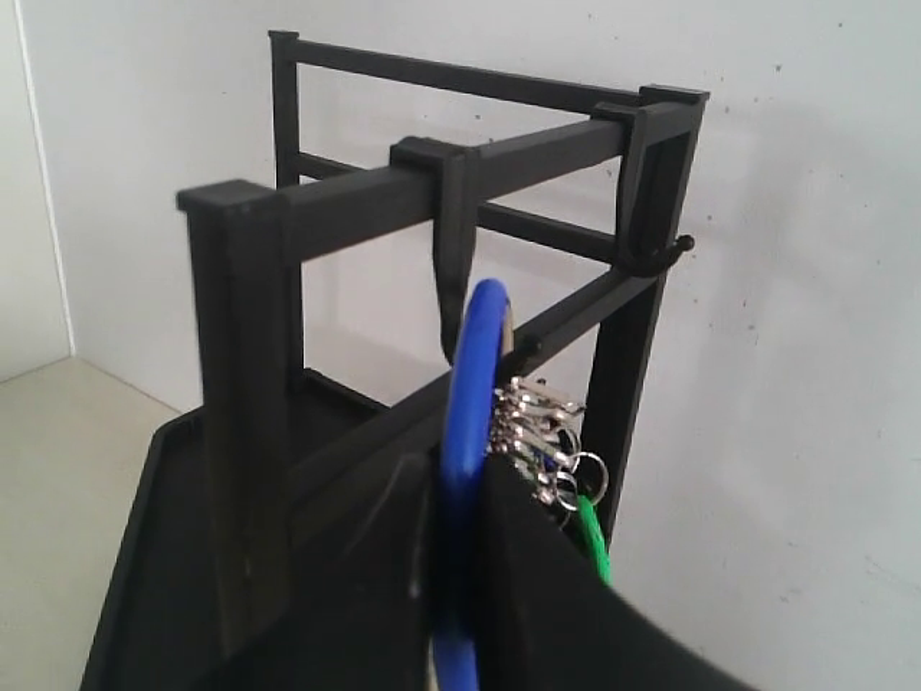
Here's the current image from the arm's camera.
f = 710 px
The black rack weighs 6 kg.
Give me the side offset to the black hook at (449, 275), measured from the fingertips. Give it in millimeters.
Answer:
Left by 1 mm
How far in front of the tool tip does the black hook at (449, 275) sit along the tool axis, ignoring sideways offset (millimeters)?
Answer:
41 mm
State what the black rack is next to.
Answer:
The black rack is next to a white wall.
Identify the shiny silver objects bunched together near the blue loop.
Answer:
They are metal clasps and rings, like those on keychains or lanyards.
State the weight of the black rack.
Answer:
6 kg
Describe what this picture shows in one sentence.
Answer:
A black rack with hooks stands near a speckled white wall, with a blue loop, a bunch of shiny metal clasps and rings, and a green loop or cord around it.
